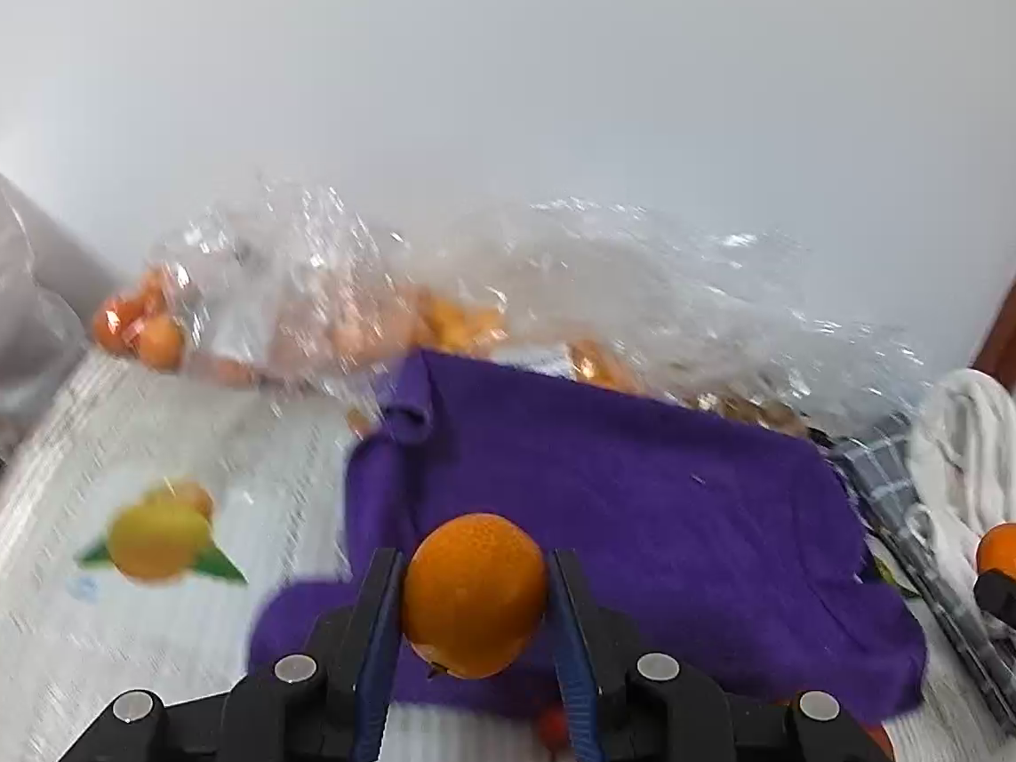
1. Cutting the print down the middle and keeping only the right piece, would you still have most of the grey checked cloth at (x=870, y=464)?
Yes
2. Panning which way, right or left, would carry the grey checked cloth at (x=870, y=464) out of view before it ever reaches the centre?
Left
